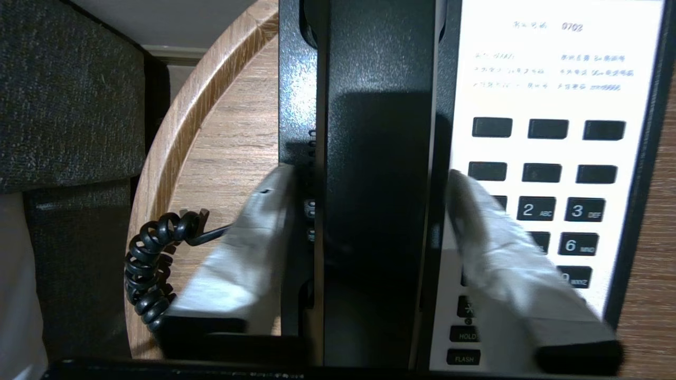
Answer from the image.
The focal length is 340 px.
Of the white keypad panel at (560, 158) and the long black plastic phone handset at (377, 180), the camera is closer to the long black plastic phone handset.
Of the point at (452, 315) and the point at (205, 87), the camera is farther from the point at (205, 87).
Of the point at (518, 133) and the point at (113, 321), the lower depth value goes to the point at (518, 133).
The camera depth at the point at (507, 20) is 5.2 inches.
